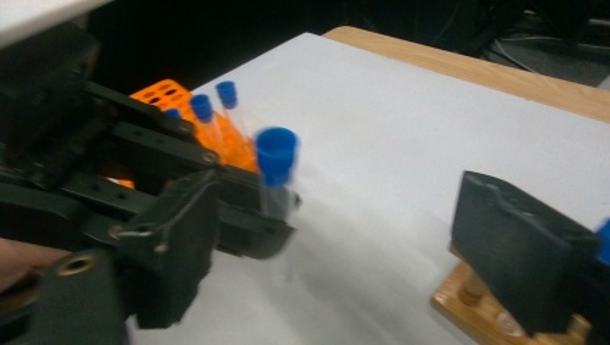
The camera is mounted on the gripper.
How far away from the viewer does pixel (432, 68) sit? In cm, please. About 47.8 centimeters.
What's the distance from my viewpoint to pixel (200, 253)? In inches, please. About 3.2 inches.
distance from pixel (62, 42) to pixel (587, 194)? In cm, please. About 37.3 centimeters.
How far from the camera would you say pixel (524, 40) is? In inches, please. About 65.0 inches.
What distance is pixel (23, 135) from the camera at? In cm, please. About 11.7 centimeters.
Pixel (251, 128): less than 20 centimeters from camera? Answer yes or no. No.
